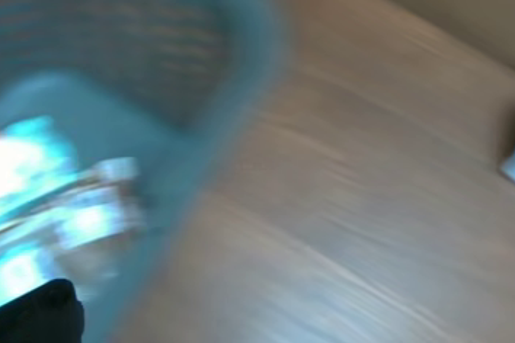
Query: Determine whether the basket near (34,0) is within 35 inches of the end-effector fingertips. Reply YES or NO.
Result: YES
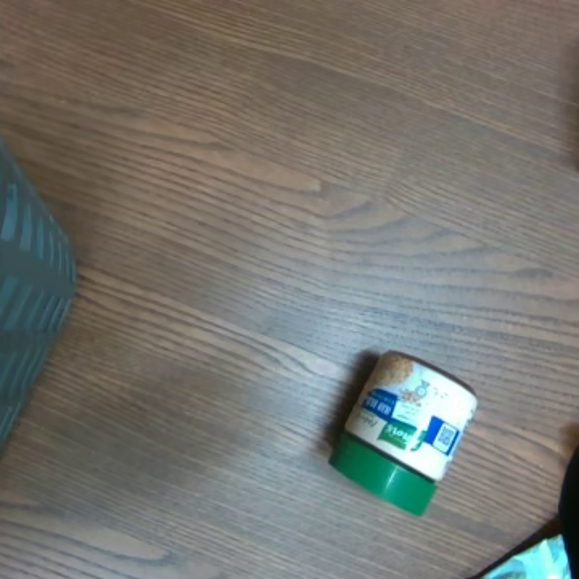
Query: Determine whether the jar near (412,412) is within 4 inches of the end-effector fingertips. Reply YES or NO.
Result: NO
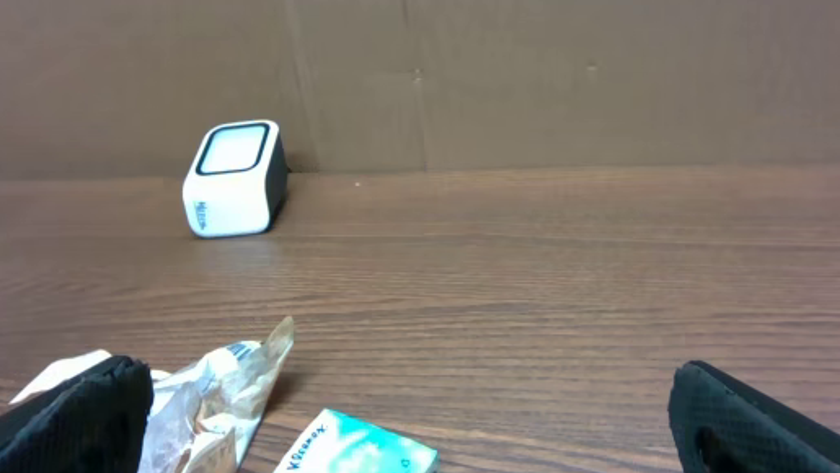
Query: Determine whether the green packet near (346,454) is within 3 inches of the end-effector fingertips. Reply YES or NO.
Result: NO
